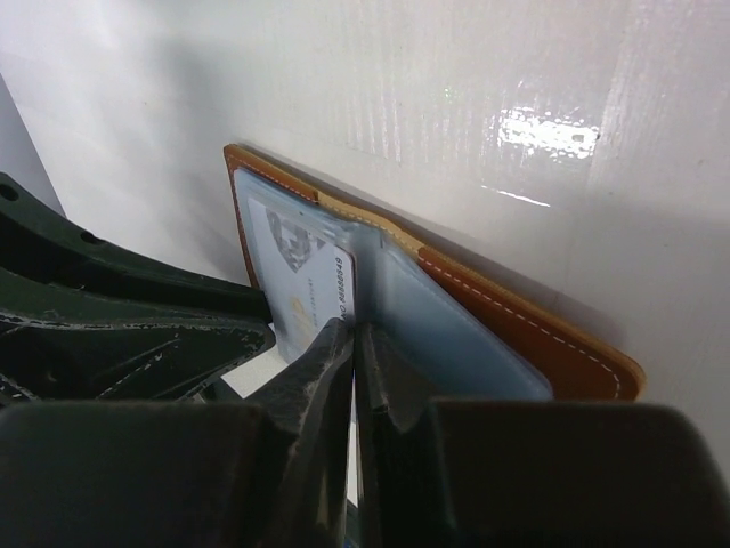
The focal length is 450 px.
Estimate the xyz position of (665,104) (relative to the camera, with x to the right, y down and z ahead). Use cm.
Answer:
(5.0, -2.7, 7.3)

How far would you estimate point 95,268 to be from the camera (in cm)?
18.0

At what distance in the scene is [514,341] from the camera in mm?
110

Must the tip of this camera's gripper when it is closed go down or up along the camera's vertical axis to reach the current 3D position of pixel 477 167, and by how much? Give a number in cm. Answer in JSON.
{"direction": "up", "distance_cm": 4.2}

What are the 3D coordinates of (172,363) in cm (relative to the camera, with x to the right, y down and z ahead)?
(-7.8, 3.8, 18.3)

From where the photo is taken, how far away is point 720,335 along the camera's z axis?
0.081 m

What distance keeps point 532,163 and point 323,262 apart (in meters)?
0.075

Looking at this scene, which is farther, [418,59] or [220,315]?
[220,315]

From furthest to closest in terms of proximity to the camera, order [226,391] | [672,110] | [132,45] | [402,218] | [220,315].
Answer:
[226,391] → [132,45] → [220,315] → [402,218] → [672,110]

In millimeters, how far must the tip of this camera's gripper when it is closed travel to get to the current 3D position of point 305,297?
29

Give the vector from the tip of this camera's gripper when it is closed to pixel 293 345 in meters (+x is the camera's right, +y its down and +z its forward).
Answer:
(-0.028, 0.014, 0.050)

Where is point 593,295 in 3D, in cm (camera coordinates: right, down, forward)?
(5.0, 0.5, 9.6)

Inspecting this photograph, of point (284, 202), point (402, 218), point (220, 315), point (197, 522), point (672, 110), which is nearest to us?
point (197, 522)

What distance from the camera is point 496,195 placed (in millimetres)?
103

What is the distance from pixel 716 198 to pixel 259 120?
5.27 inches

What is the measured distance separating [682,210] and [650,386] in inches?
1.57

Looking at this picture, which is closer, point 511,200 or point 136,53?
point 511,200

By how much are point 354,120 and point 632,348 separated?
8.9 cm

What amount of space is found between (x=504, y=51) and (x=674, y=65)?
3.0cm

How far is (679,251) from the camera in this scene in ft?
0.263

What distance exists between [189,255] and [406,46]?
209 mm

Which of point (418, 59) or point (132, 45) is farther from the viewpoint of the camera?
point (132, 45)

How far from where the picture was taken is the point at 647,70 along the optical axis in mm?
72

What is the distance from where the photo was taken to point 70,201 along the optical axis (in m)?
0.481

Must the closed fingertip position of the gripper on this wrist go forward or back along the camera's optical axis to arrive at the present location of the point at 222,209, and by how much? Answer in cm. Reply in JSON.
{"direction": "forward", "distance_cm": 6.1}

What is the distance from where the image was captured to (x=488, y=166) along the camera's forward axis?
10.1cm

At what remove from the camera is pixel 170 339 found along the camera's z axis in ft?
0.585
